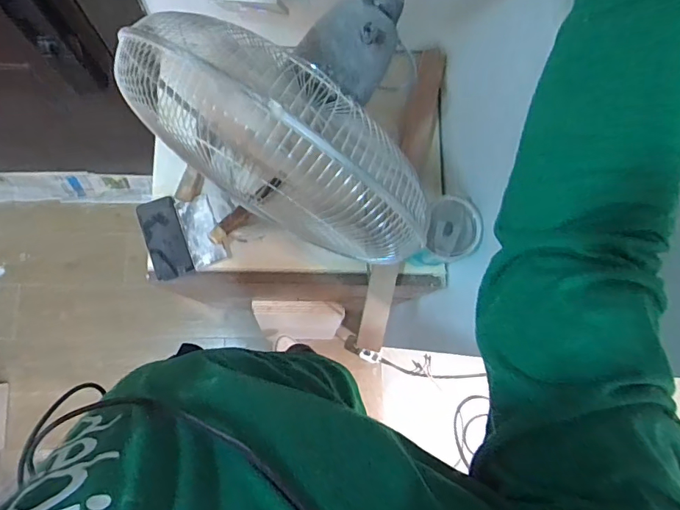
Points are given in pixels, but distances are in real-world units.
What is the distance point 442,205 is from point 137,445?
61.9 cm

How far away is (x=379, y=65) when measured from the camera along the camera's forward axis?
0.60m

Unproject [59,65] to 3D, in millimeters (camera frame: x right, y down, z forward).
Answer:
(-567, -383, 932)

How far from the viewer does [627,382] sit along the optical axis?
0.28 metres

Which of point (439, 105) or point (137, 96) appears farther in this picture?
point (439, 105)

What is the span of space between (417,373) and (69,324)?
1420 mm

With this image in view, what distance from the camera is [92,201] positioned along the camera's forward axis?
1.89m

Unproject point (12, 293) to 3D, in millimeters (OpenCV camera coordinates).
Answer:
(-1315, 155, 1838)

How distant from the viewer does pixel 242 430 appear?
336 millimetres

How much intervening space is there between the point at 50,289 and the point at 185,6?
1.47 metres

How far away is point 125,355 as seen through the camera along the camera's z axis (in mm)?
1869

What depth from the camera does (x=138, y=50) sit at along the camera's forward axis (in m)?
0.51

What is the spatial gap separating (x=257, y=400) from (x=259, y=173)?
288 mm

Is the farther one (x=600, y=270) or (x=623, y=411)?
(x=600, y=270)

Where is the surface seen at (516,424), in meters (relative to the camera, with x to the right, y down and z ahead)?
(0.104, 0.101, 0.287)

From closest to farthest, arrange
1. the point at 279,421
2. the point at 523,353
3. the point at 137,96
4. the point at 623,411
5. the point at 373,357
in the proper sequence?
the point at 623,411
the point at 523,353
the point at 279,421
the point at 137,96
the point at 373,357

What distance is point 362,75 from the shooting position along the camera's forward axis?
58.9 centimetres

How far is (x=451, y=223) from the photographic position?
2.551 ft

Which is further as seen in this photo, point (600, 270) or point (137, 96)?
point (137, 96)

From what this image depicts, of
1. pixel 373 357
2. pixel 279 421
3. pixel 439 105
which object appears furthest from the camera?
pixel 373 357

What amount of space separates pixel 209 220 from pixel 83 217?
1.24m

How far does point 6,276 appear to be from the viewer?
1.83m

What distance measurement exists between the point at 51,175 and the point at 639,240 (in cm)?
201.5
